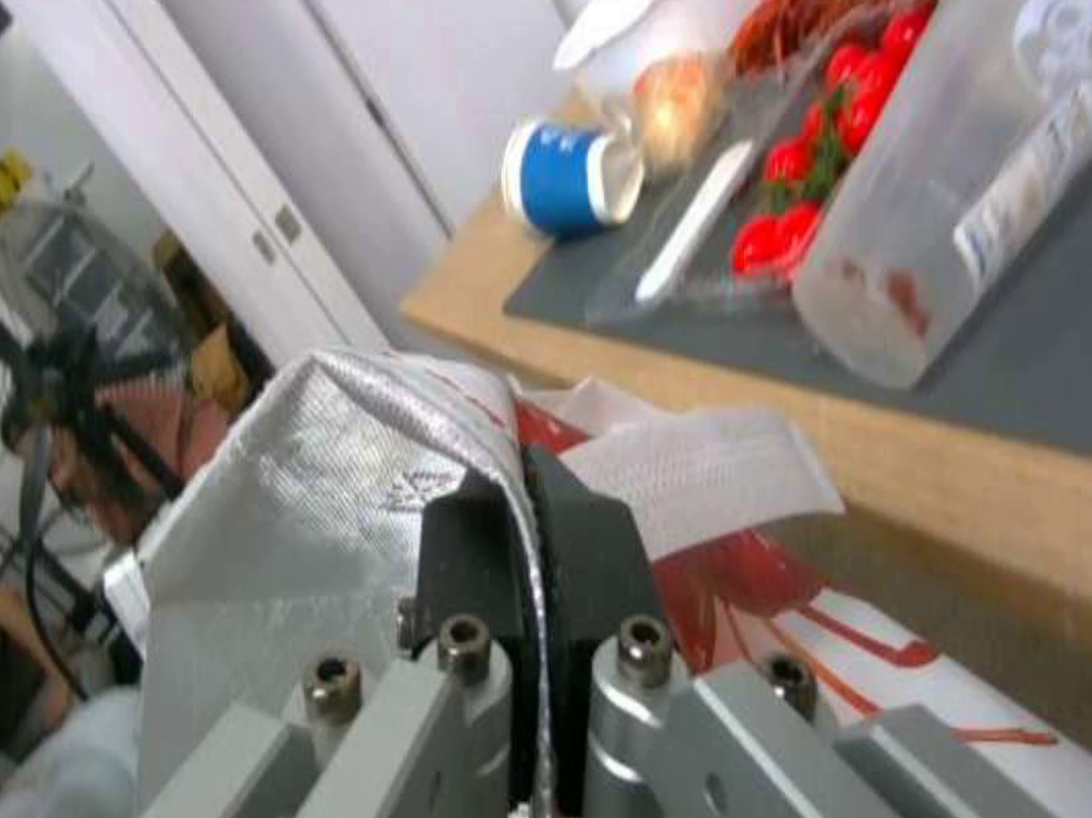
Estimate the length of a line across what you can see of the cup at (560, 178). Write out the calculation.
Actual span ≈ 12.7 cm
Edges: (501, 172), (640, 188)
Apparent span = √((640 − 501)² + (188 − 172)²) = 140 px
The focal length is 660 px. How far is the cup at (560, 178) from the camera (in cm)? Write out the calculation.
Distance from the camera = focal length × actual span ÷ apparent span = 660 × 12.7 ÷ 140 = 59.9 cm
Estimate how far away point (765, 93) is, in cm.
49.3
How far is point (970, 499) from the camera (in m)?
0.234
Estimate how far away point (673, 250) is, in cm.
47.2
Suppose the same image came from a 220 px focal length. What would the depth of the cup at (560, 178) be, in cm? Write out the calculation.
Distance from the camera = focal length × actual span ÷ apparent span = 220 × 12.7 ÷ 140 = 20.0 cm
